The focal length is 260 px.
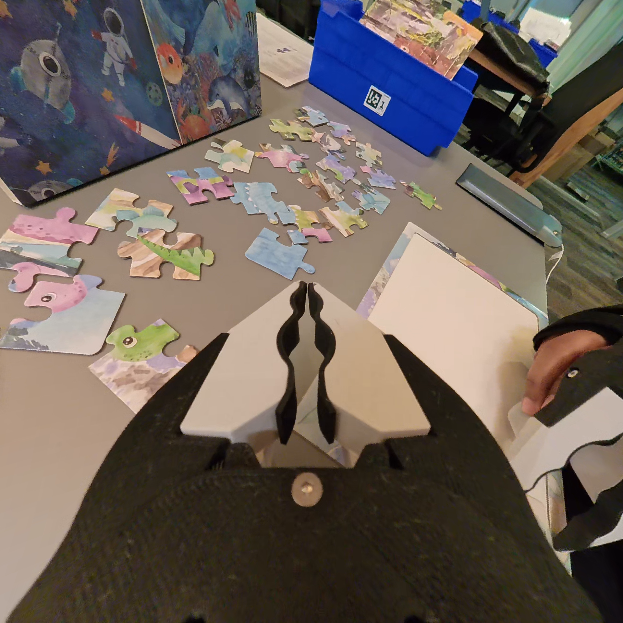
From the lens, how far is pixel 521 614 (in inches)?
1.47

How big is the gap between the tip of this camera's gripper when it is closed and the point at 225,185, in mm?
179

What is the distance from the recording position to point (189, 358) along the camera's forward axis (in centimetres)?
16.8

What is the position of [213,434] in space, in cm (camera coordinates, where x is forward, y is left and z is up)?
(6.4, 2.4, -3.0)

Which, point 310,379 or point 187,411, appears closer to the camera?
point 187,411

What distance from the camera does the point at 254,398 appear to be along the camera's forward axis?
0.237 feet

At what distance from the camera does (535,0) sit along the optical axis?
4312 millimetres

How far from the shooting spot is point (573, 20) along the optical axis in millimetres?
4249

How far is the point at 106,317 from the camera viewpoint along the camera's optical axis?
0.164 m

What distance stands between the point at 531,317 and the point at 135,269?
0.423 m

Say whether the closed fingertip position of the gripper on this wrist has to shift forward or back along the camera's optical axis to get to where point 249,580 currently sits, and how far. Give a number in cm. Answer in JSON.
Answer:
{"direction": "back", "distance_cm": 11.3}

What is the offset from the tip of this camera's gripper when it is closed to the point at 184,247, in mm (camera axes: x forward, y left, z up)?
(56, 102, 37)

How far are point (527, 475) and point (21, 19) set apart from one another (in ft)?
1.350

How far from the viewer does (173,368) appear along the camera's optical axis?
162 mm

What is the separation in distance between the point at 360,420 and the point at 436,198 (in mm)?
440

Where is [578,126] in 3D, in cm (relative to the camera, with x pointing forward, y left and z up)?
(190.7, -195.0, 135.3)

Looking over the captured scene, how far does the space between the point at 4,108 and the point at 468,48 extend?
0.741 meters

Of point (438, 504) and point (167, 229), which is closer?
point (438, 504)

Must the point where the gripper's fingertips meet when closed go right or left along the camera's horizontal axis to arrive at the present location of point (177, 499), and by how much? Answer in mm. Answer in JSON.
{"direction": "left", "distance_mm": 25}

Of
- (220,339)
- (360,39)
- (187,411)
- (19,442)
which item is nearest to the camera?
(187,411)

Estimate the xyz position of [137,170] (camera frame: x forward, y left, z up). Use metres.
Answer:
(0.238, 0.158, 0.129)

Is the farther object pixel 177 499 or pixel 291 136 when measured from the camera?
pixel 291 136

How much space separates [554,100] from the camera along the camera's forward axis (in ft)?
5.256

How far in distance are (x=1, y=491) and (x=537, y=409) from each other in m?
0.312

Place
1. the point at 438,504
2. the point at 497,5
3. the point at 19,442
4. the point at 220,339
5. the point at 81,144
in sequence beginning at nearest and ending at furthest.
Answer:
the point at 438,504 < the point at 220,339 < the point at 19,442 < the point at 81,144 < the point at 497,5

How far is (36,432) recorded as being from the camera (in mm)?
128

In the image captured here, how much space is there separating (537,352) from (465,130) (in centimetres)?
331.5
